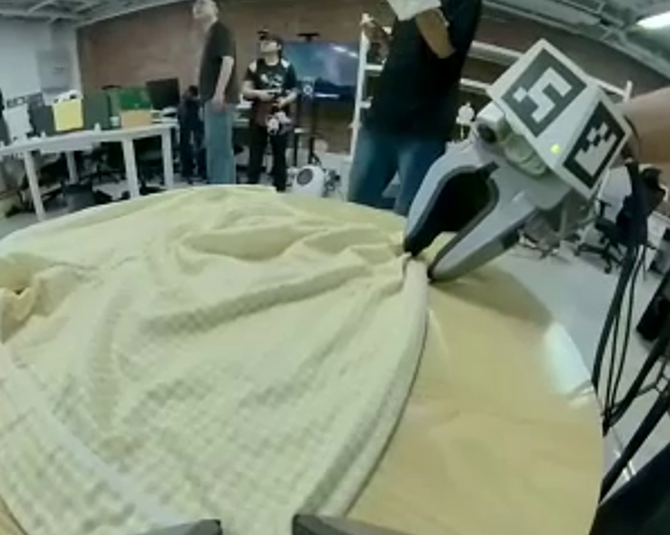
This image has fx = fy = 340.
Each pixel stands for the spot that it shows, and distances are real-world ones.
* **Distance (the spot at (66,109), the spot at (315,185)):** 221.5 cm
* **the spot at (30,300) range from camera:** 18.1 cm
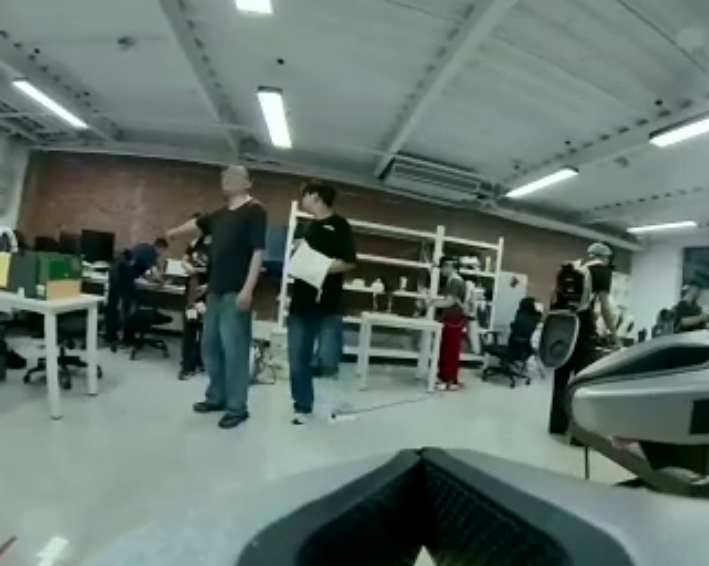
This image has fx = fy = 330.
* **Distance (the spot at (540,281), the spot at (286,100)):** 466.6 cm
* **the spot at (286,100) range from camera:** 332.6 cm
